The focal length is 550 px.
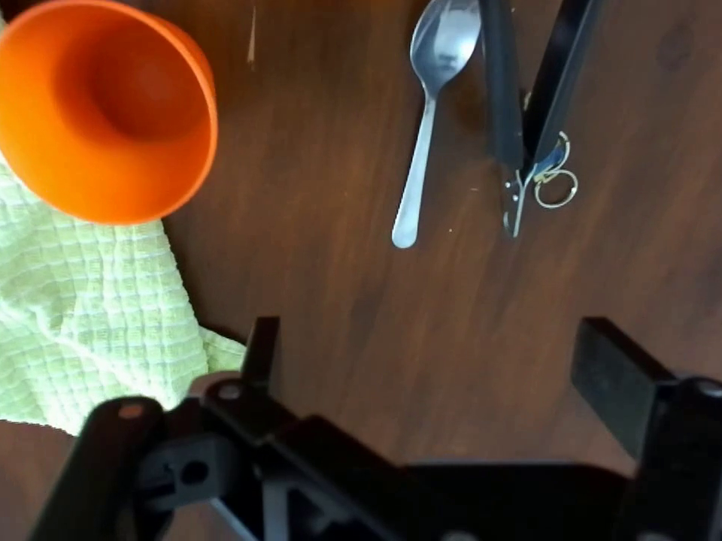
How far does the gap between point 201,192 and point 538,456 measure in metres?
0.307

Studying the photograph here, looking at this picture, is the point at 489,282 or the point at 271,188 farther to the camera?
the point at 489,282

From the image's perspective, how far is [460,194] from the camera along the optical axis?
30.5 cm

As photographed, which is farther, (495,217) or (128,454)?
(495,217)

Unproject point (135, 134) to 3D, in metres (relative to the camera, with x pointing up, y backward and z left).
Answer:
(0.066, -0.261, 0.109)

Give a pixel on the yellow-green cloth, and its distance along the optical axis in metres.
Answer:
[22,301], 0.273 metres

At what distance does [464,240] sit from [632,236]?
100 mm

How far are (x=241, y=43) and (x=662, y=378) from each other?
21.8cm

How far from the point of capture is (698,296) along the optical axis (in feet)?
1.182

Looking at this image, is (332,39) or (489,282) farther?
(489,282)

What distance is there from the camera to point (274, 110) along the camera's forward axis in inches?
10.64

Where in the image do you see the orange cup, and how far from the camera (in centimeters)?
(101, 113), 25.3 centimeters

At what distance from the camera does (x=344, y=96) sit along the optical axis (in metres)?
0.272

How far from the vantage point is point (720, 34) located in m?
0.283

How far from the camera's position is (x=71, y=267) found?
10.93 inches

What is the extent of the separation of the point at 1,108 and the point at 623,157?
29.2 centimetres

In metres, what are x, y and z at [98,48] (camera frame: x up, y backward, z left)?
(0.099, -0.239, 0.117)

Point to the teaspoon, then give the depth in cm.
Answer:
[424, 128], 28.3 cm

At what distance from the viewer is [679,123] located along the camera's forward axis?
30.2 centimetres

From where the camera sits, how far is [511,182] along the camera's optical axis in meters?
0.291
